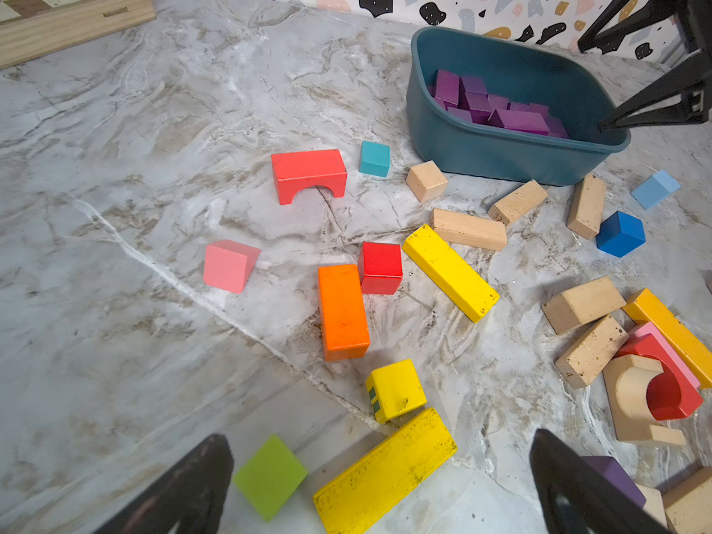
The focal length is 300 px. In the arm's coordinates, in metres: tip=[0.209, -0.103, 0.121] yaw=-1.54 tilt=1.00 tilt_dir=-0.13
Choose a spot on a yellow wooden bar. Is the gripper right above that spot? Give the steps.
Yellow wooden bar: pixel (645, 310)
Where the gripper would land: (341, 451)
Offset right in the image ≈ 0.278 m
Offset up in the image ≈ 0.107 m
Image right, in the arm's axes = (cos(yaw), sin(yaw)) = (cos(-1.54), sin(-1.54)) = (0.031, -1.000)
Image up, in the arm's axes = (-sin(yaw), cos(yaw)) = (1.000, 0.031)
Move = offset right × image right + offset up × image up = 0.278 × (0.031, -1.000) + 0.107 × (1.000, 0.031) = (0.116, -0.275) m
Goal = tip + move = (0.209, -0.103) + (0.116, -0.275) = (0.325, -0.378) m
Length of the move = √(0.116² + (-0.275)²) = 0.298 m
Lined up (within 0.02 m)? 0.298 ≥ 0.02, so no
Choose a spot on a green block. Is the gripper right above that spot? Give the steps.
Green block: pixel (272, 475)
Where the gripper would land: (341, 451)
Offset right in the image ≈ -0.039 m
Offset up in the image ≈ -0.011 m
Image right, in the arm's axes = (cos(yaw), sin(yaw)) = (cos(-1.54), sin(-1.54)) = (0.031, -1.000)
Image up, in the arm's axes = (-sin(yaw), cos(yaw)) = (1.000, 0.031)
Move = offset right × image right + offset up × image up = -0.039 × (0.031, -1.000) + (-0.011) × (1.000, 0.031) = (-0.012, 0.039) m
Goal = tip + move = (0.209, -0.103) + (-0.012, 0.039) = (0.197, -0.064) m
Length of the move = √((-0.012)² + 0.039²) = 0.041 m
Lined up (within 0.02 m)? 0.041 ≥ 0.02, so no
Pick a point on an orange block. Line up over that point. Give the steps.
Orange block: pixel (343, 323)
Where the gripper would land: (341, 451)
Offset right in the image ≈ -0.007 m
Offset up in the image ≈ 0.067 m
Image right, in the arm's axes = (cos(yaw), sin(yaw)) = (cos(-1.54), sin(-1.54)) = (0.031, -1.000)
Image up, in the arm's axes = (-sin(yaw), cos(yaw)) = (1.000, 0.031)
Move = offset right × image right + offset up × image up = -0.007 × (0.031, -1.000) + 0.067 × (1.000, 0.031) = (0.067, 0.009) m
Goal = tip + move = (0.209, -0.103) + (0.067, 0.009) = (0.276, -0.094) m
Length of the move = √(0.067² + 0.009²) = 0.068 m
Lined up before the move (within 0.02 m)? 0.068 ≥ 0.02, so no
